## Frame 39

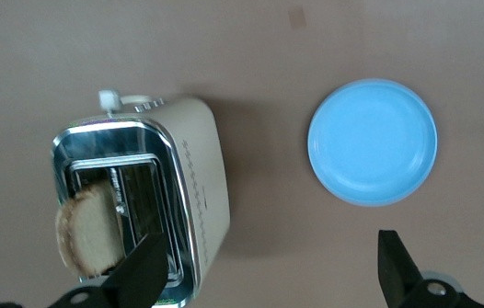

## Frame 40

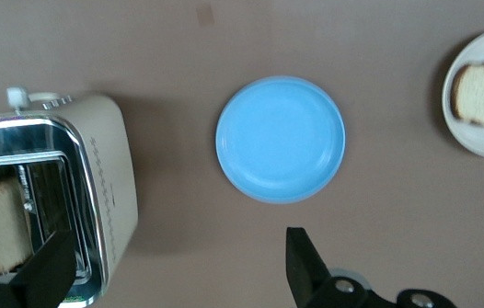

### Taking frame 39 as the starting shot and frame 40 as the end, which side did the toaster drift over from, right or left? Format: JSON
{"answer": "right"}

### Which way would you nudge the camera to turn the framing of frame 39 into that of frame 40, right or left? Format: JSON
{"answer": "right"}

